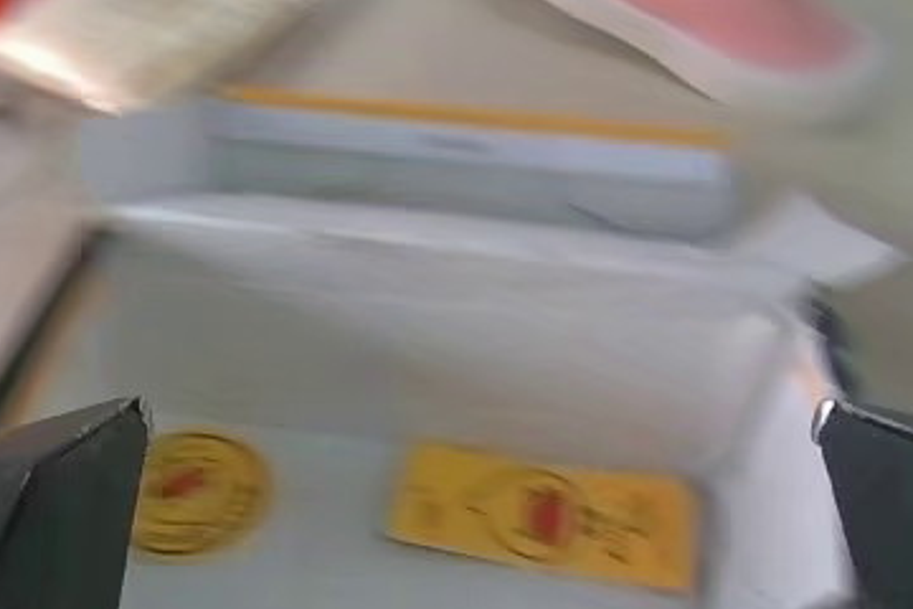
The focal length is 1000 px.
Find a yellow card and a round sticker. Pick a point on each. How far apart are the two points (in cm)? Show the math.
Yellow card: at (493, 508), depth ≈ 25.1 cm
Round sticker: at (206, 483), depth ≈ 25.1 cm
Gap in the image plane ≈ 7.2 cm
Depth gap = 25.1 - 25.1 = 0.0 cm
Distance = √(gap in the image plane² + depth gap²) = √(7.2² + 0.0²) = 7.2 cm
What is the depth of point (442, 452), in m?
0.261
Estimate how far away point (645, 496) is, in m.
0.254
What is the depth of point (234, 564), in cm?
23.9
